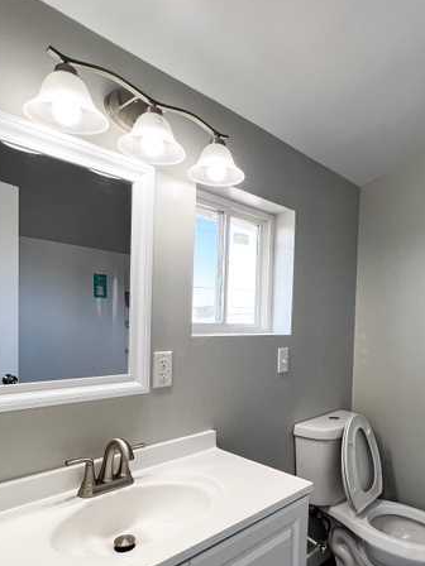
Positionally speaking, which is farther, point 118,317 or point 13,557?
point 118,317

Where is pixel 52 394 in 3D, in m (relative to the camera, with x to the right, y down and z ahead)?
(-0.43, 0.32, 1.11)

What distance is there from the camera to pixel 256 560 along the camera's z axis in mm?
916

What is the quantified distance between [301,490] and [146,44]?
1398 millimetres

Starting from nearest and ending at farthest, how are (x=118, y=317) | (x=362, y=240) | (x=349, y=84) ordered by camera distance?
(x=118, y=317) < (x=349, y=84) < (x=362, y=240)

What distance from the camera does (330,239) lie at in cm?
199

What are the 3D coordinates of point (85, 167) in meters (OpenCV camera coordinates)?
(-0.35, -0.32, 1.25)

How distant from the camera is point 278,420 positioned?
5.57 ft

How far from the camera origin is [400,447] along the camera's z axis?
187 cm

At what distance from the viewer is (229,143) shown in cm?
158

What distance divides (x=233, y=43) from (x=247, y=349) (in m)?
1.05

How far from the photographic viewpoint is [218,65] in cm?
140

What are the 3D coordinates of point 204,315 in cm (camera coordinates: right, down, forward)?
(-2, 15, 162)

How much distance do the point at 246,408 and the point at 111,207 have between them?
0.91 meters

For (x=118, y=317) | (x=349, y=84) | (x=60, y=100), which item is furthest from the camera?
(x=349, y=84)

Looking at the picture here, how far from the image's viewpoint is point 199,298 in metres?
1.60

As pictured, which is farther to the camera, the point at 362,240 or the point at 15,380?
the point at 362,240

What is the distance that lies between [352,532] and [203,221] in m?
1.57

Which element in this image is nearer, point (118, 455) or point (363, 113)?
point (118, 455)

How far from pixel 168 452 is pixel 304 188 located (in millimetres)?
1306

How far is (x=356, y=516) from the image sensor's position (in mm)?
1600

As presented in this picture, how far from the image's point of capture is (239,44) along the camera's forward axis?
4.42ft

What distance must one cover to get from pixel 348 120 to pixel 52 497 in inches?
69.2
